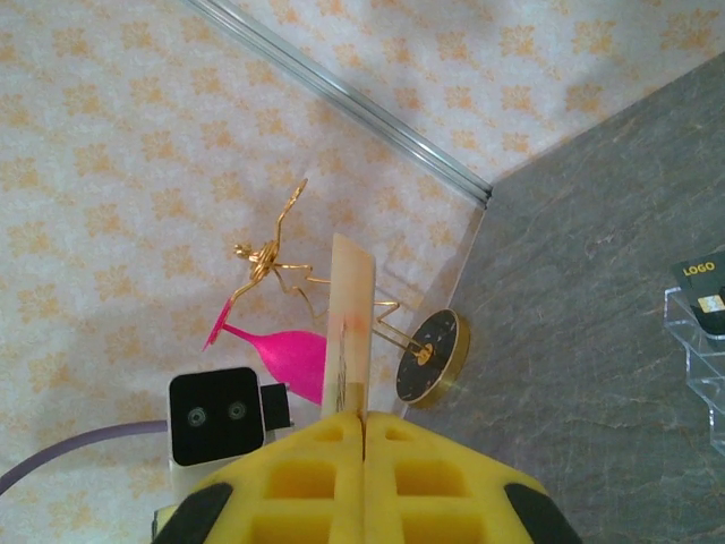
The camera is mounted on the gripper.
**In 3D, how far are the fingertips from the black card at (700, 277)?
a. 23.3 cm
b. 13.6 cm
c. 8.0 cm
d. 39.8 cm**
a.

